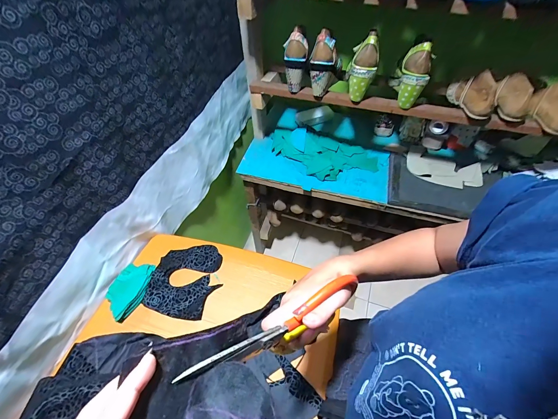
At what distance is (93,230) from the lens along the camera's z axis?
518 mm

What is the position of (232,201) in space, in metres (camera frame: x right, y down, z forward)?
(-0.186, -0.031, 1.097)

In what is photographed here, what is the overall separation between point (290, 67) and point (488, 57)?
501mm

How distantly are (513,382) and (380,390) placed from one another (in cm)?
11.0

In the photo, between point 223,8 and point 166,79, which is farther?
point 223,8

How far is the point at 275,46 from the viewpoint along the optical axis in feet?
2.477

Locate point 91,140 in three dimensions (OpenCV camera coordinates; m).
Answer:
(-0.304, -0.112, 0.445)

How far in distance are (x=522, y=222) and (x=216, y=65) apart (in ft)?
2.395

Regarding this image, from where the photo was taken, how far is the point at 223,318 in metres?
0.557

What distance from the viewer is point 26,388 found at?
455 millimetres

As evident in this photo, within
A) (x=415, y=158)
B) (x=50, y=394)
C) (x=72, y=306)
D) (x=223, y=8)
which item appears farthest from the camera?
(x=415, y=158)

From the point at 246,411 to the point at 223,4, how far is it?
803mm

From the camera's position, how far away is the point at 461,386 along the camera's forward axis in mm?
195

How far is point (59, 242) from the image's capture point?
1.490 feet

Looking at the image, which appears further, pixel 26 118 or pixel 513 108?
pixel 513 108

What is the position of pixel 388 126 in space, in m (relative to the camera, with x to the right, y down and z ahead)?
(0.419, -0.318, 1.049)

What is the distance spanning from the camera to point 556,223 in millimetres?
194

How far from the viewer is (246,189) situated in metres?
1.018

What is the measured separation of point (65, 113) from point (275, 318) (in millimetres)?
412

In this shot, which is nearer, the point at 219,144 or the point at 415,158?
the point at 219,144

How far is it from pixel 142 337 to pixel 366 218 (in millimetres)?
819

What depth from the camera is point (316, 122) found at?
1088 millimetres

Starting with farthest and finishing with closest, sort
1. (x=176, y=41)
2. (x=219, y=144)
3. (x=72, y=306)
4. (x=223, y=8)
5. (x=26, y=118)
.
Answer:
(x=219, y=144), (x=223, y=8), (x=176, y=41), (x=72, y=306), (x=26, y=118)
